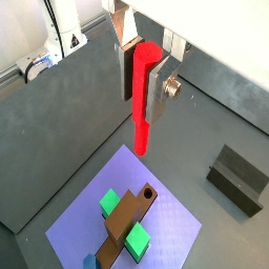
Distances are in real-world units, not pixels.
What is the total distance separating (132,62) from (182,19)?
71 millimetres

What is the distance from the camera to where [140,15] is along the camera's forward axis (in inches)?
22.11

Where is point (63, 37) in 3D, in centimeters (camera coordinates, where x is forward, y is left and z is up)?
(53.1, 22.0, 24.0)

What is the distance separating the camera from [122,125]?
0.535 meters

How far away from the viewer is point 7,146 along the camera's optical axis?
0.360m

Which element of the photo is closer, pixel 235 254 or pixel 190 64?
pixel 235 254

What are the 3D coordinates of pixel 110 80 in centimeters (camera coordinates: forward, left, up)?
(50.5, 6.3, 12.7)

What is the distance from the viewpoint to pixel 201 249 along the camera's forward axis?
0.364 metres

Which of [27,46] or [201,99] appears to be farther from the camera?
[27,46]

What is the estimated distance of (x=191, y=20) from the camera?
7.0cm

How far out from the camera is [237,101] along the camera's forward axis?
547 millimetres

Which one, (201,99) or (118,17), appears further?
(201,99)

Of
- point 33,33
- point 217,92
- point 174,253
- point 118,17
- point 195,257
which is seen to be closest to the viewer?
point 118,17

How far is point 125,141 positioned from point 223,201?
0.290m

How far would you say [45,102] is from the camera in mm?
406

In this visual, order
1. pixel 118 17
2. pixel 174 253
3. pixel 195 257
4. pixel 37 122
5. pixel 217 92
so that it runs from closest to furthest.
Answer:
1. pixel 118 17
2. pixel 174 253
3. pixel 195 257
4. pixel 37 122
5. pixel 217 92

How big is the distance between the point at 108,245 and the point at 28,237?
20.8 cm

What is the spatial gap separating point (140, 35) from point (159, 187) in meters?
0.399

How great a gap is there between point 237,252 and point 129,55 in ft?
1.343

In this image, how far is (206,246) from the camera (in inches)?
14.46

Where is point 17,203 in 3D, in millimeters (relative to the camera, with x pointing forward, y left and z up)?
(373, 261, -116)

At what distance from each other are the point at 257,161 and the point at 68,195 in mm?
532

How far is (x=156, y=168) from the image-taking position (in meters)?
0.461
